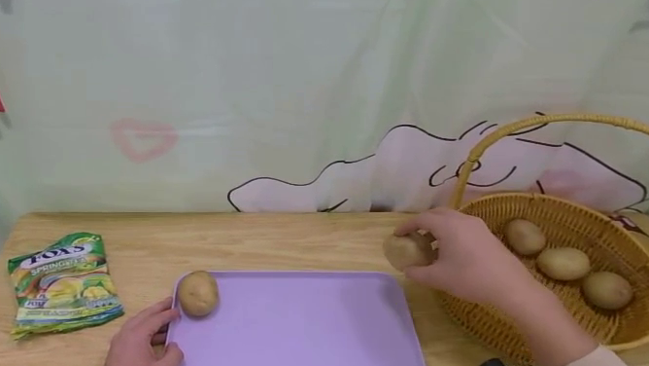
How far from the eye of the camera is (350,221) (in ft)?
2.423

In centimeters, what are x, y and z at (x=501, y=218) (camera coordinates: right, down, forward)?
(24.7, 5.7, 71.4)

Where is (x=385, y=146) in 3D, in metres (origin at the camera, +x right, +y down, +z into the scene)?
(0.086, -0.058, 0.698)

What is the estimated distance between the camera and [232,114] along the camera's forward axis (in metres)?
0.548

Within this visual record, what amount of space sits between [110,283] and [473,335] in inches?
18.30

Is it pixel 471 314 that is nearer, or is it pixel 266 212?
pixel 471 314

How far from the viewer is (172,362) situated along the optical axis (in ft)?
1.641

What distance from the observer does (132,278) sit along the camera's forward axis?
61.8 cm

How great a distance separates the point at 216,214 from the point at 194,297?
200 mm

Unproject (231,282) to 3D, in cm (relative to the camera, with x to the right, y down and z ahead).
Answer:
(-12.5, 14.8, 61.5)

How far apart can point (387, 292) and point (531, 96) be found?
1.032 feet

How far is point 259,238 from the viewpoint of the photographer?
2.286 ft

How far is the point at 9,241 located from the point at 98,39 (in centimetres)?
40.3

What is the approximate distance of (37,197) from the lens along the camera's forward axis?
621 mm

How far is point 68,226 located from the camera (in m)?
0.677

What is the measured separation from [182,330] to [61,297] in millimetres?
162

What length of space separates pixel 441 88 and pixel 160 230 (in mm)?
453

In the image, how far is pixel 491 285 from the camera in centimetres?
44.6

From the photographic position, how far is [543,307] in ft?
1.417
